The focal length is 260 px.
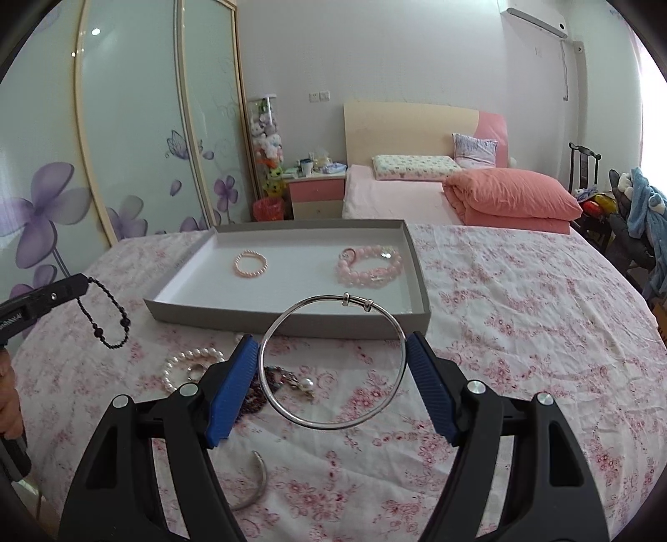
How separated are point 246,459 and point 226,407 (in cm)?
11.6

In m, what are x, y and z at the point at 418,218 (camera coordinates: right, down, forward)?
(0.409, -0.251, 1.166)

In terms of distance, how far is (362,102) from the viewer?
5.766 ft

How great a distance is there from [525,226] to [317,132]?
5.759ft

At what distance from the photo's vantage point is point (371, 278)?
1.002ft

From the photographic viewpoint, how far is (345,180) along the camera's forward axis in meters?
1.86

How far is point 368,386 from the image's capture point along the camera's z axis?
0.635 ft

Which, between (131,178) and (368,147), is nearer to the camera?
(131,178)

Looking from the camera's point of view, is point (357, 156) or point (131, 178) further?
point (357, 156)

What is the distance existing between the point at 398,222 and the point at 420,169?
4.847ft

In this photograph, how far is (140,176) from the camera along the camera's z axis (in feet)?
3.07

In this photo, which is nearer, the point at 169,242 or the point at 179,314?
the point at 179,314

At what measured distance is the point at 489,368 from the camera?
18.7 centimetres

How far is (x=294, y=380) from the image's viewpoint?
201 millimetres

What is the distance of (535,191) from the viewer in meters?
0.89

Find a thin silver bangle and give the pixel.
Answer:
(332, 361)

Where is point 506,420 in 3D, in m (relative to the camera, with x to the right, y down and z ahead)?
(0.056, 0.048, 0.058)

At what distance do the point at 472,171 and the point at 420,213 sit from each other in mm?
383

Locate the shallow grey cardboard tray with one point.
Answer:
[292,319]

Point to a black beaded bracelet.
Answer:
(104, 317)
